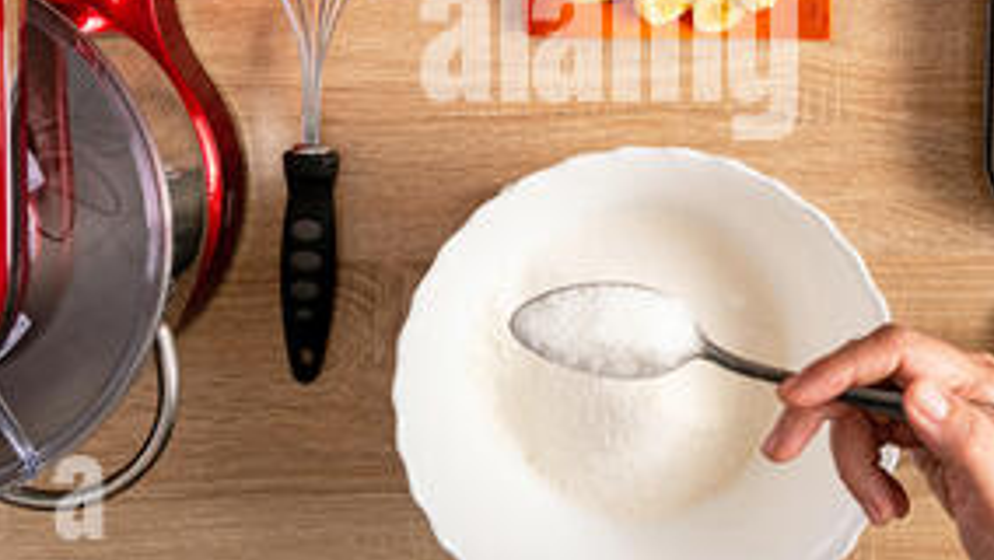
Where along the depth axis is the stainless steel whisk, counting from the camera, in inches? 28.7
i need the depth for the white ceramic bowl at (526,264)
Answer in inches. 27.7
